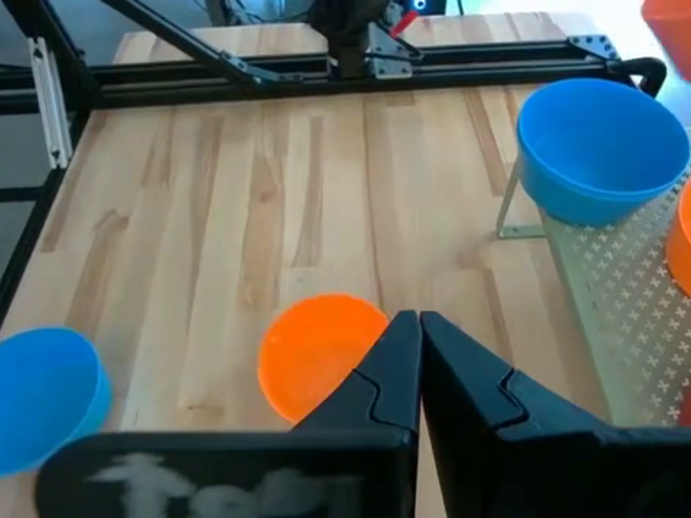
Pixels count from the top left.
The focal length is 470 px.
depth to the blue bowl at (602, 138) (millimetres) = 377
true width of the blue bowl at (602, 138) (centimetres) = 11.4
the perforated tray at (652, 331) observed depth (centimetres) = 30.5
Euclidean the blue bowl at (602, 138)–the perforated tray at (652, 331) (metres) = 0.161
